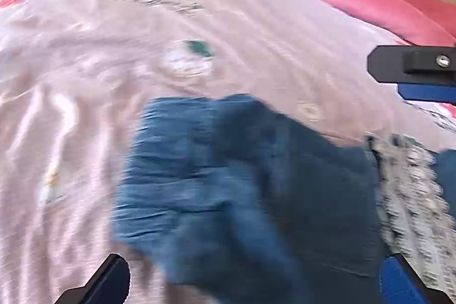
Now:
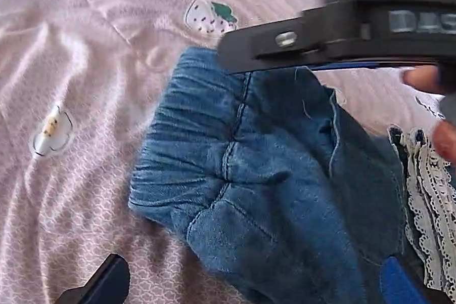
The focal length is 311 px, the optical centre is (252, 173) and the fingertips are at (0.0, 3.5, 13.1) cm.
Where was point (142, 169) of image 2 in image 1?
[120, 208]
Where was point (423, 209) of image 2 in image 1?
[401, 210]
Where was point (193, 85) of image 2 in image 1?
[154, 134]
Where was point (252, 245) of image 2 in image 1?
[208, 263]
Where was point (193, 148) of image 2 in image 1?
[155, 188]
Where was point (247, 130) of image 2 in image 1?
[204, 166]
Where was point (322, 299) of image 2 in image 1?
out of view
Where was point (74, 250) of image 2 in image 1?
[78, 276]
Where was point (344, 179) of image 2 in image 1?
[298, 196]
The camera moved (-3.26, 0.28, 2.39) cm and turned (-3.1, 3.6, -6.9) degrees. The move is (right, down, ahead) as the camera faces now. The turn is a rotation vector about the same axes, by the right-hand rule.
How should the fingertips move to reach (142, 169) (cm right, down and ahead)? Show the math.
In image 1: (120, 208)
Lens distortion: too large to triangulate
Depth by eye ≈ 12.6 cm
Right of the camera ≈ -4.7 cm
Down from the camera ≈ -0.2 cm
From the fingertips = (right, down, depth) - fingertips = (-4.7, -0.2, 12.6) - (0.0, 3.5, 13.1) = (-4.7, -3.7, -0.5) cm
Would the fingertips close on that exact spot? no
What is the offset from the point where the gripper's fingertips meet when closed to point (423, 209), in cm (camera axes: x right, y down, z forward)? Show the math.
In image 1: (401, 210)
Lens distortion: too large to triangulate
Depth by eye ≈ 22.5 cm
Right of the camera ≈ 14.0 cm
Down from the camera ≈ 3.0 cm
From the fingertips = (right, down, depth) - fingertips = (14.0, 3.0, 22.5) - (0.0, 3.5, 13.1) = (14.0, -0.5, 9.4) cm
Would the fingertips close on that exact spot? no
